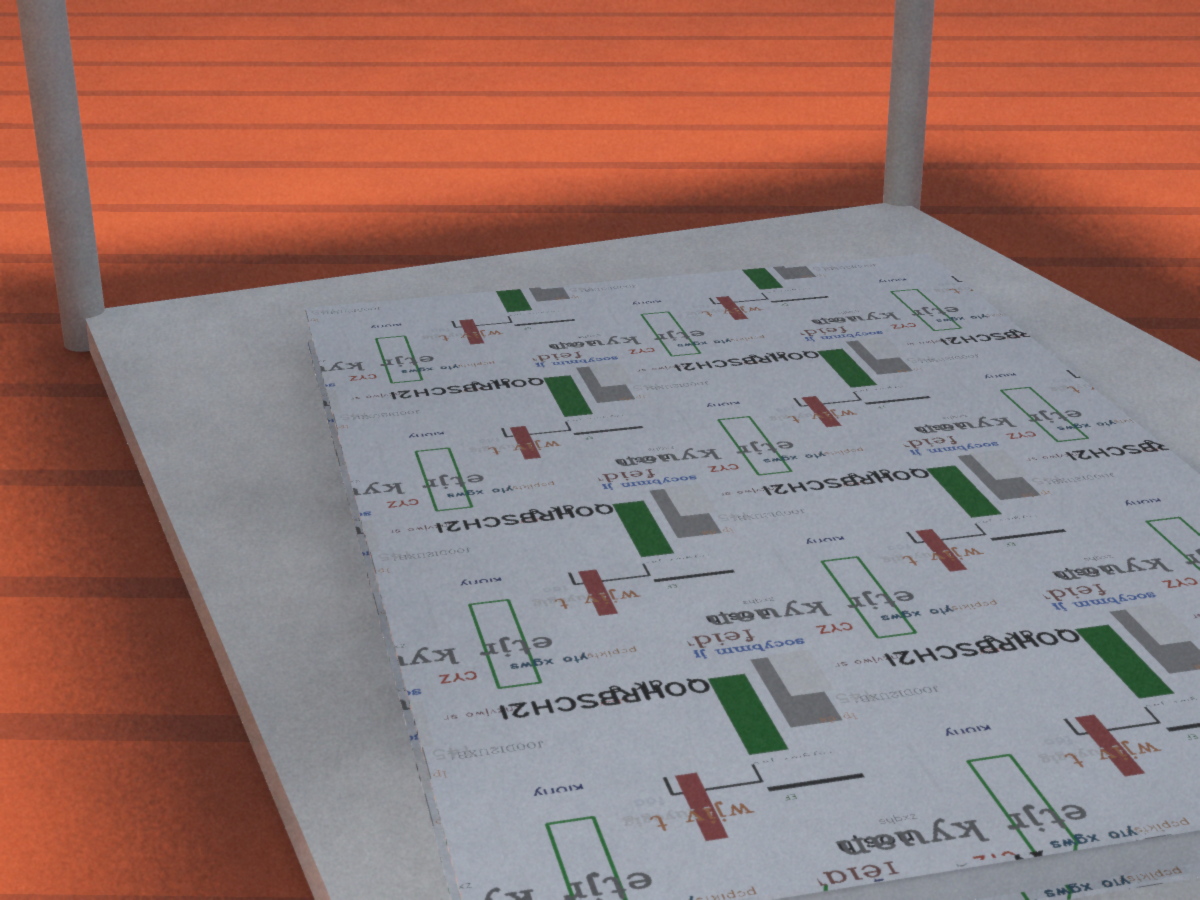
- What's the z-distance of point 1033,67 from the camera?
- Approx. 76 cm
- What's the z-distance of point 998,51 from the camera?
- Approx. 79 cm
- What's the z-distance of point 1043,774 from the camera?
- Approx. 28 cm
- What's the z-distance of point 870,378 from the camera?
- Approx. 41 cm
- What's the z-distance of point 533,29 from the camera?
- Approx. 84 cm
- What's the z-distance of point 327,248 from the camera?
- Approx. 56 cm
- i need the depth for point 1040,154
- Approx. 65 cm
